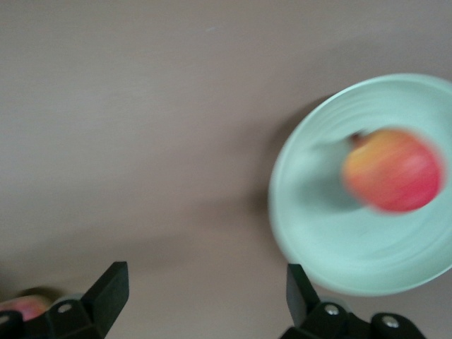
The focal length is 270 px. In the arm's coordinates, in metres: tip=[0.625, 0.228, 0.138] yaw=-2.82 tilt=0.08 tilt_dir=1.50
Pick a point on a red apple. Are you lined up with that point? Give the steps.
Red apple: at (394, 180)
Where the gripper would land: (220, 201)
Gap right in the image ≈ 0.150 m
Gap up in the image ≈ 0.036 m
Image right, in the arm's axes = (cos(yaw), sin(yaw)) = (cos(-2.82), sin(-2.82)) = (-0.949, -0.316)
Image up, in the arm's axes = (-sin(yaw), cos(yaw)) = (0.316, -0.949)
Move = gap right · image right + gap up · image up = 0.150 · (-0.949, -0.316) + 0.036 · (0.316, -0.949) = (-0.131, -0.082) m
Target = tip + move = (0.625, 0.228) + (-0.131, -0.082) = (0.494, 0.146) m
Length of the move = √((-0.131)² + (-0.082)²) = 0.155 m
Lined up (within 0.02 m)? 0.155 ≥ 0.02, so no
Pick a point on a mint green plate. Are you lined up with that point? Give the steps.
Mint green plate: at (318, 233)
Where the gripper would land: (220, 201)
Gap right in the image ≈ 0.106 m
Gap up in the image ≈ -0.034 m
Image right, in the arm's axes = (cos(yaw), sin(yaw)) = (cos(-2.82), sin(-2.82)) = (-0.949, -0.316)
Image up, in the arm's axes = (-sin(yaw), cos(yaw)) = (0.316, -0.949)
Move = gap right · image right + gap up · image up = 0.106 · (-0.949, -0.316) + (-0.034) · (0.316, -0.949) = (-0.111, -0.001) m
Target = tip + move = (0.625, 0.228) + (-0.111, -0.001) = (0.514, 0.227) m
Length of the move = √((-0.111)² + (-0.001)²) = 0.111 m
Lined up (within 0.02 m)? 0.111 ≥ 0.02, so no
